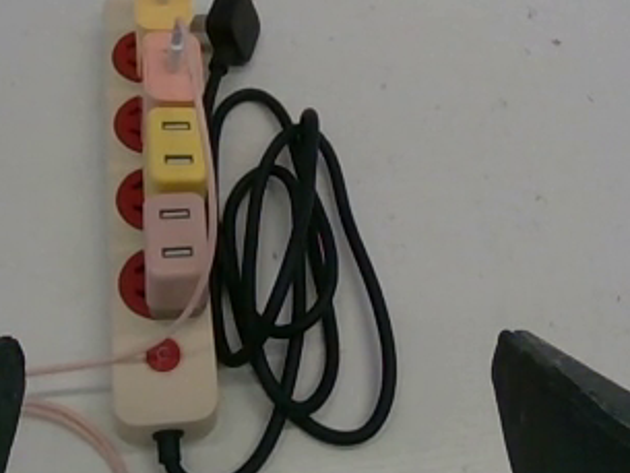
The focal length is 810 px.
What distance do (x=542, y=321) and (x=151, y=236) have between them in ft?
0.698

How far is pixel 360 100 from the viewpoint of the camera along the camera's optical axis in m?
0.475

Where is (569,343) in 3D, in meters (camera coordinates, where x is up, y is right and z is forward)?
(-0.055, 0.131, 0.420)

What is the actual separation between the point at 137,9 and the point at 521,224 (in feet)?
0.772

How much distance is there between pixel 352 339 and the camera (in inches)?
15.82

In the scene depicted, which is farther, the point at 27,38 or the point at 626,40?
the point at 626,40

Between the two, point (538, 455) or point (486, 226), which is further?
point (486, 226)

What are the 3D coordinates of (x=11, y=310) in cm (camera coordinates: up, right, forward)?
(-3.5, -14.5, 38.1)

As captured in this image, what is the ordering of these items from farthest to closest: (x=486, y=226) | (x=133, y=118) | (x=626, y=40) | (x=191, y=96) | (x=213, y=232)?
1. (x=626, y=40)
2. (x=486, y=226)
3. (x=133, y=118)
4. (x=191, y=96)
5. (x=213, y=232)

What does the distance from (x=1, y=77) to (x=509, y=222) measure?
29.4 centimetres

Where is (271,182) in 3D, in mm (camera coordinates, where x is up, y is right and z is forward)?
(29, -24, 437)

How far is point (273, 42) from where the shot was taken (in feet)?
1.596

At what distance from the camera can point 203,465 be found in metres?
0.362

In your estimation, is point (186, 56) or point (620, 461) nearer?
point (620, 461)

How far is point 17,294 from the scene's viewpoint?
38.6cm

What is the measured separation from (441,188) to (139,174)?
168 mm

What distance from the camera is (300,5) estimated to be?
0.504 metres

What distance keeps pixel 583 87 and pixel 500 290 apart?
0.162 metres

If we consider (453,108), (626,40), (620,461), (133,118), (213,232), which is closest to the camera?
(620,461)

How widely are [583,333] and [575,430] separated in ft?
1.095

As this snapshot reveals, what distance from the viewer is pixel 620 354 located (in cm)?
42.1

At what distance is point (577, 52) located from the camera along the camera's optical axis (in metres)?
0.521

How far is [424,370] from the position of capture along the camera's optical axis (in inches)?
15.76
